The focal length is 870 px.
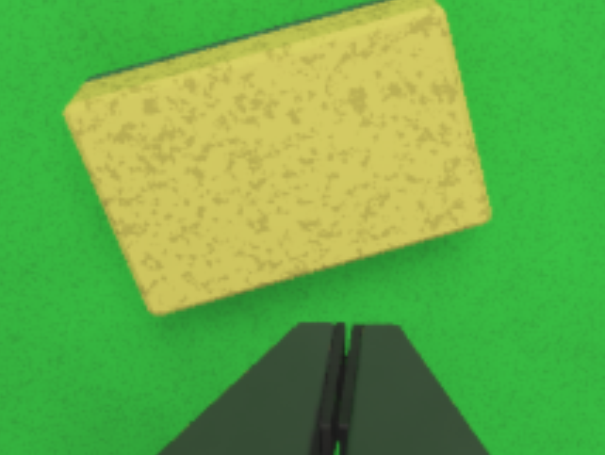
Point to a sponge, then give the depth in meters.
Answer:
(284, 151), 0.242 meters

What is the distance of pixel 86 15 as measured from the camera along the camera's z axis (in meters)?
0.254

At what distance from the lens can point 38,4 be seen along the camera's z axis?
25.2cm

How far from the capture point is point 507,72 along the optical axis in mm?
262

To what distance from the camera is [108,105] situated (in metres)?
0.235

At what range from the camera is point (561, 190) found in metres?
0.281

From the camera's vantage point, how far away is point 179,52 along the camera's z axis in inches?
10.11

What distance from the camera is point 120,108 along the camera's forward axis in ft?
0.773
